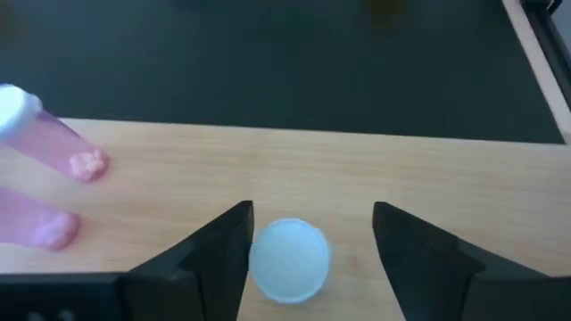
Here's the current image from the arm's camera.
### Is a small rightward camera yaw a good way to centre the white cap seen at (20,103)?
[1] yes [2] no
2

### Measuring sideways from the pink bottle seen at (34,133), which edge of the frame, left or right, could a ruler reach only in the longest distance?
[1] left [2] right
2

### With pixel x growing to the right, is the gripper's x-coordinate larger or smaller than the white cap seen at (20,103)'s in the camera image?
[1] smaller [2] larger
2

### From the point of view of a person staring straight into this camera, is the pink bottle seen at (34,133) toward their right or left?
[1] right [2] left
1

